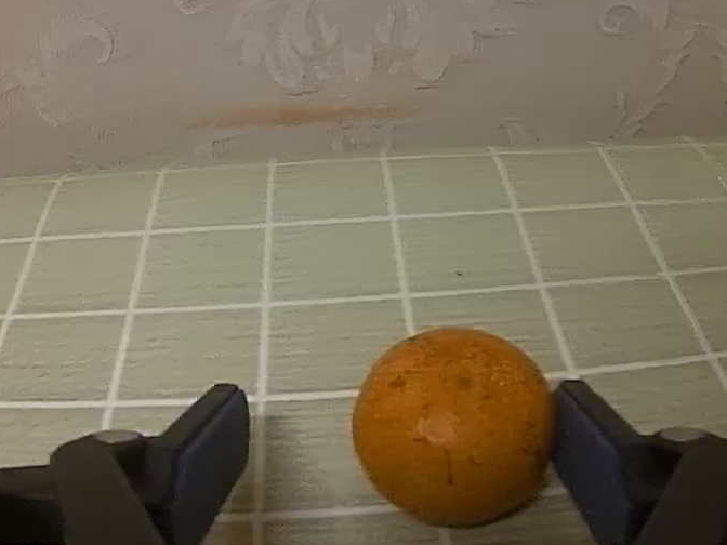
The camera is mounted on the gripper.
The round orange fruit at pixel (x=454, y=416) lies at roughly 13.4 cm from the camera.
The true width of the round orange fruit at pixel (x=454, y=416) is 3.5 cm.
